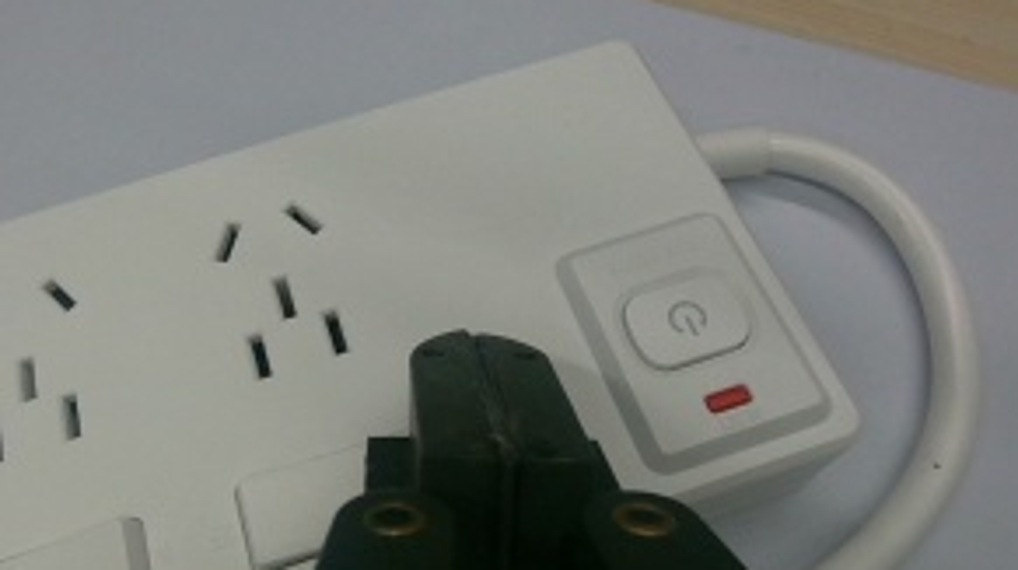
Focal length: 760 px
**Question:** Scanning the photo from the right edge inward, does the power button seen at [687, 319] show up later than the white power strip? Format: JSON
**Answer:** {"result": "no"}

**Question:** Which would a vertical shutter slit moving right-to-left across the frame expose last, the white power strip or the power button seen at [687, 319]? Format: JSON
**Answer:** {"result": "the white power strip"}

